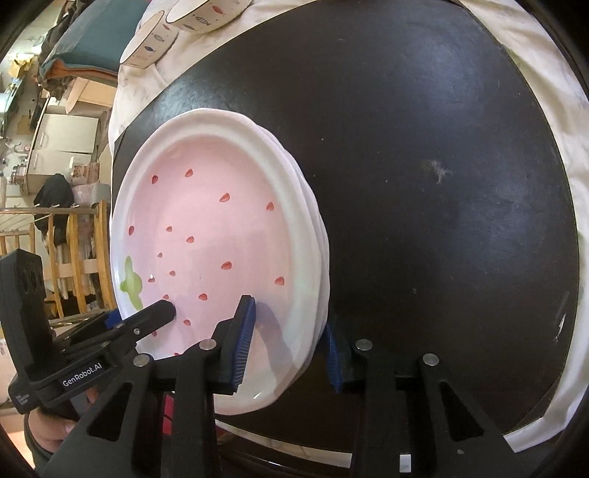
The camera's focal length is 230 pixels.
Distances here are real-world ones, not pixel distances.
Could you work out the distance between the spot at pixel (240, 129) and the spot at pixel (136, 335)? 0.147 m
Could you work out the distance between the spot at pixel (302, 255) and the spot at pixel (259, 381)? 0.071 m
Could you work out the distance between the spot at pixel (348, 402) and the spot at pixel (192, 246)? 0.156 m
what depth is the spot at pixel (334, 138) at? 0.122 m
